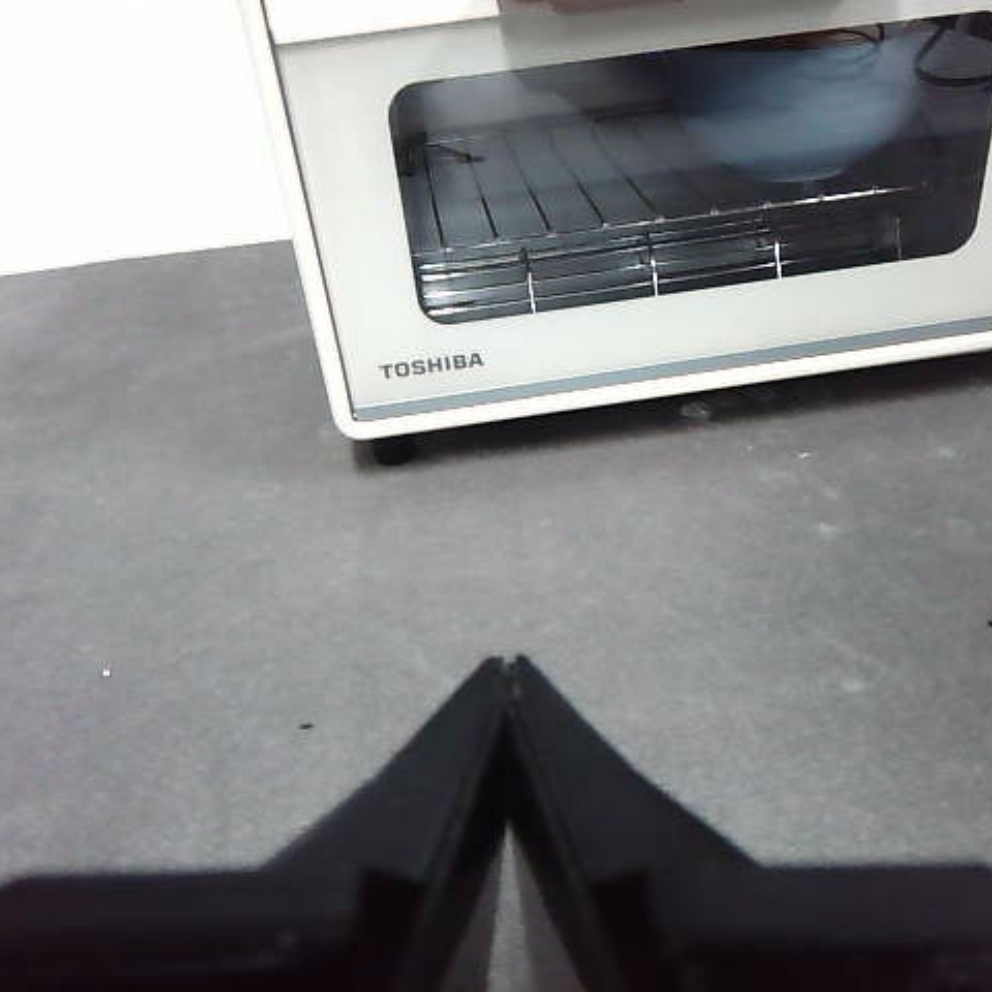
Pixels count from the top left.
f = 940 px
jaw alignment to the oven ... right 2 cm, up 3 cm
gripper approach offset of the oven ... 26 cm
